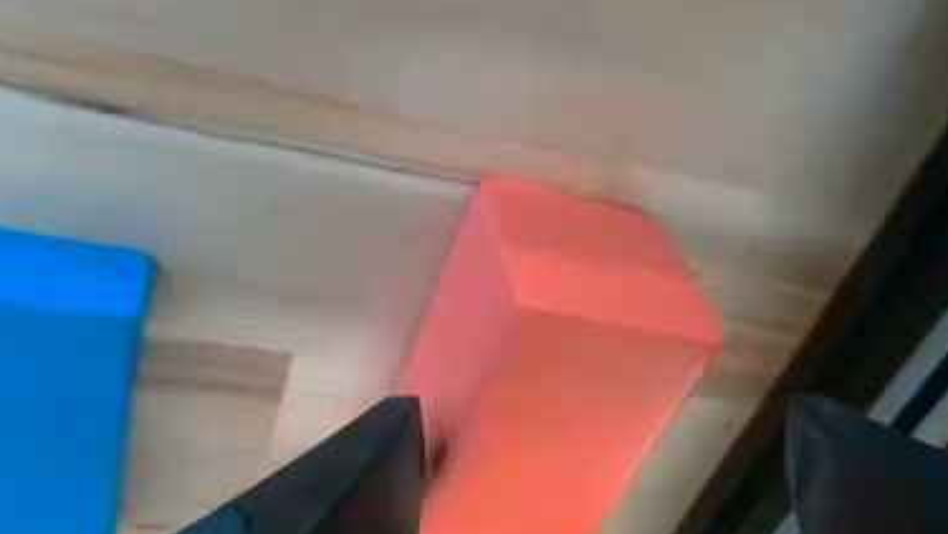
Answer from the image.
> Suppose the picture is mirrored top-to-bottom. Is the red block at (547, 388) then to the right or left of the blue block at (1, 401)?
right
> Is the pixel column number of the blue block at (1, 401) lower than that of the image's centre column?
yes
